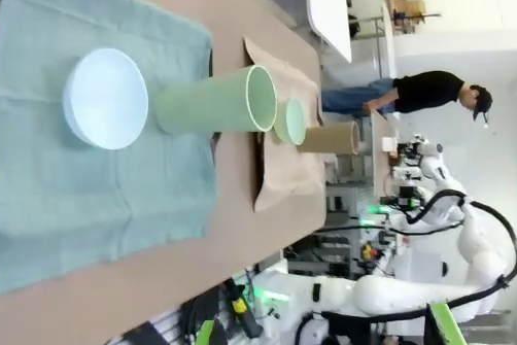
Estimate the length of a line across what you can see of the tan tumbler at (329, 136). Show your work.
Actual size ≈ 7.3 cm
Opposite edges: (329, 126), (329, 152)
Apparent size = 152 - 126 = 26 px
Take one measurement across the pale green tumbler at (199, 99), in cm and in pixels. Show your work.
Actual size ≈ 17.4 cm
Opposite edges: (155, 101), (276, 97)
Apparent size = sqrt((276 - 155)^2 + (101 - 97)^2) = 121 px
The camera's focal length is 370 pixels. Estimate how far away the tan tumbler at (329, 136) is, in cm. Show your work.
Distance from the camera = focal length * actual size / apparent size = 370 * 7.3 / 26 = 103.9 cm
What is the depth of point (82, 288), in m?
0.425
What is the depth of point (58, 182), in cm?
37.5
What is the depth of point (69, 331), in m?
0.392
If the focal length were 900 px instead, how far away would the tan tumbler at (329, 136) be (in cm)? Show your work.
Distance from the camera = focal length * actual size / apparent size = 900 * 7.3 / 26 = 252.7 cm
